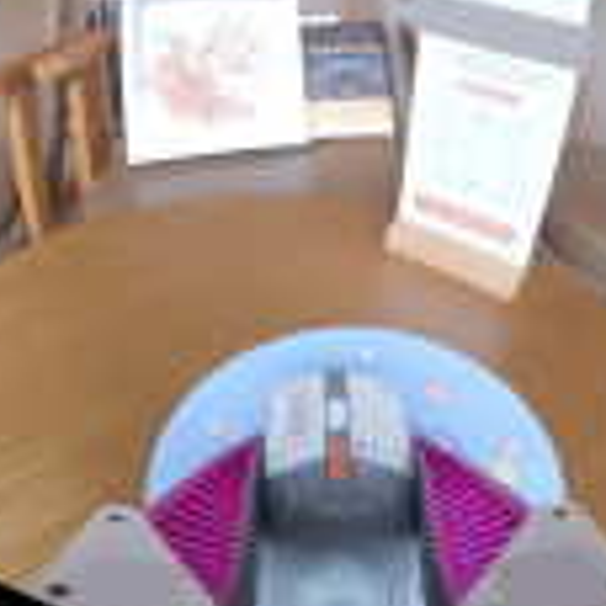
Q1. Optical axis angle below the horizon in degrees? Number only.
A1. 43

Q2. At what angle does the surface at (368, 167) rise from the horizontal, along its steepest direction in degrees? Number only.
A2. 2

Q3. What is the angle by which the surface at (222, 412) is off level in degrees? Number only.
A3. 1

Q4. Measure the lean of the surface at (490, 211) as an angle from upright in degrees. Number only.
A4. 1

